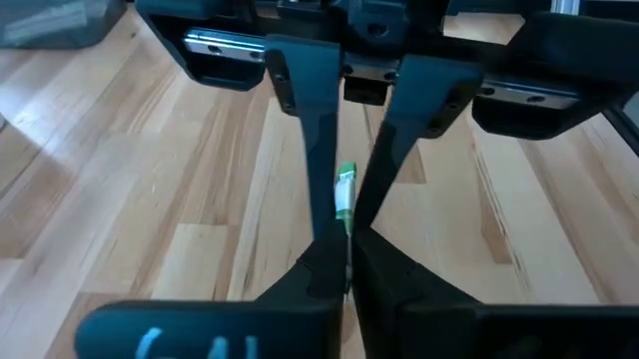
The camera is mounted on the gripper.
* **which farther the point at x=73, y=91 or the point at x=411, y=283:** The point at x=73, y=91.
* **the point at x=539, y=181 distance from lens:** 246 mm.
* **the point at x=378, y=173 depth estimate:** 120 mm.
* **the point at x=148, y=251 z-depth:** 204 mm.
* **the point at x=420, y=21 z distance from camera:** 123 mm.
